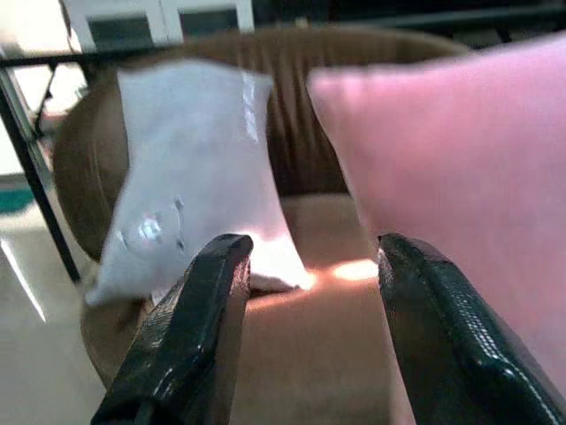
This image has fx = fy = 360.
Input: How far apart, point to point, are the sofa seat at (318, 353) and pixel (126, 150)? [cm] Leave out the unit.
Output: 42.6
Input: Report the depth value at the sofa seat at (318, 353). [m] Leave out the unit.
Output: 0.417
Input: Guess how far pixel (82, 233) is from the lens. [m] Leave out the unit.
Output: 0.577
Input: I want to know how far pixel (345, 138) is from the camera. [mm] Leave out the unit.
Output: 251
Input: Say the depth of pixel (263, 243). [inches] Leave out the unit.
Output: 18.4
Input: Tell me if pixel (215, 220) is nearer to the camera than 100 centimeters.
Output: Yes.
